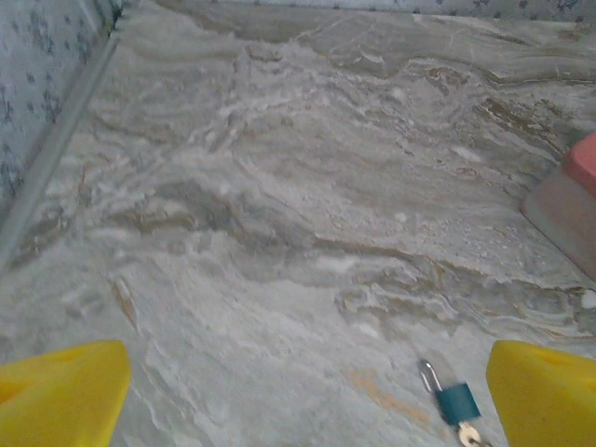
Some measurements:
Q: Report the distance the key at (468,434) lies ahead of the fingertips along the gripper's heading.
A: 4.2in more.
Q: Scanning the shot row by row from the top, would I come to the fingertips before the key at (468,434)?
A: Yes.
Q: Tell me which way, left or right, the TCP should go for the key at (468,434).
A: It's right for the key at (468,434).
